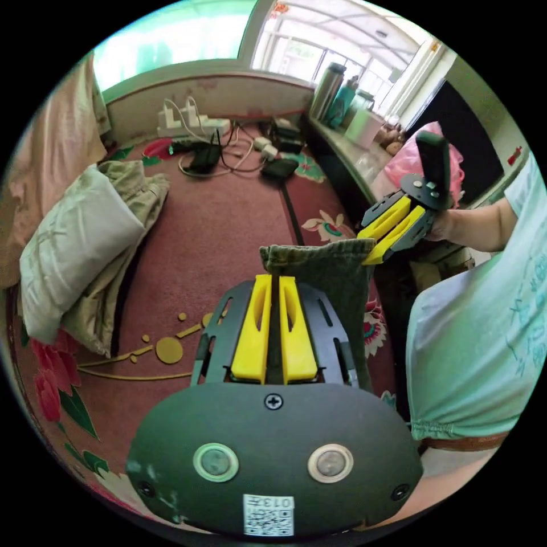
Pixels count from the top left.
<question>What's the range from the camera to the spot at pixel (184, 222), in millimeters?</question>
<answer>465</answer>
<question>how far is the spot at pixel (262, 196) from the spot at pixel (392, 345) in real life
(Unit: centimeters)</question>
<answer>77.6</answer>
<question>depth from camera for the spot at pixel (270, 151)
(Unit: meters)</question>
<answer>0.615</answer>
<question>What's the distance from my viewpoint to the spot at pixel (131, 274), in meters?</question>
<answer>0.373</answer>
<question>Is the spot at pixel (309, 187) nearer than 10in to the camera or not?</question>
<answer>no</answer>
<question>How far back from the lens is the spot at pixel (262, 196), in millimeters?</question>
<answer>573</answer>
